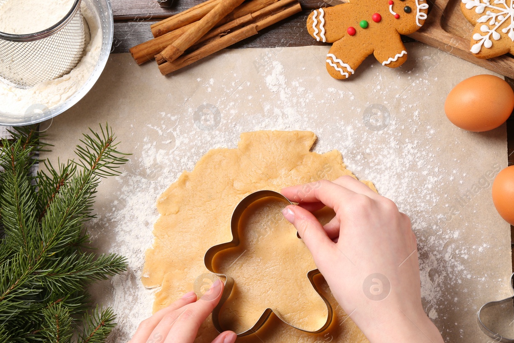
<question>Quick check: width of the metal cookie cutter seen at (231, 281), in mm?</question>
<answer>The metal cookie cutter seen at (231, 281): about 85 mm.</answer>
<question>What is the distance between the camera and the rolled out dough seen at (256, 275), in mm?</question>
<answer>421 mm, roughly.</answer>
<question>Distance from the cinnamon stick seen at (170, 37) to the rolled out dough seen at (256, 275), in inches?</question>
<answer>It comes to 8.1 in.</answer>
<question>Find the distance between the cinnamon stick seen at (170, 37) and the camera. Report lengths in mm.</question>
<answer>Roughly 454 mm.</answer>
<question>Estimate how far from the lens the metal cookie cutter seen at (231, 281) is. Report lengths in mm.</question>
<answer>About 415 mm.</answer>
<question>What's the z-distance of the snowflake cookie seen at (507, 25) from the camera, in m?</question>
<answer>0.432 m or so.</answer>
